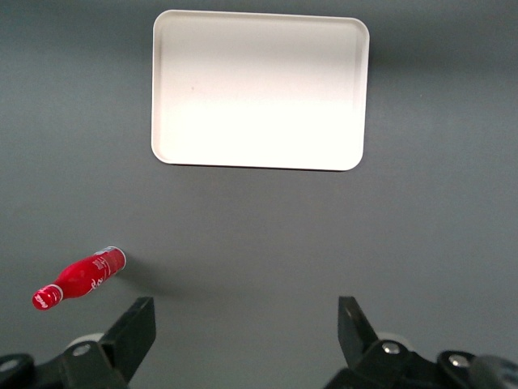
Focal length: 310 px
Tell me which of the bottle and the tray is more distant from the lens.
The tray
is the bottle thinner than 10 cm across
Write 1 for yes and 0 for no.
1
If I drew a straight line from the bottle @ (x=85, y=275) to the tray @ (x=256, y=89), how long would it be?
Approx. 41.1 cm
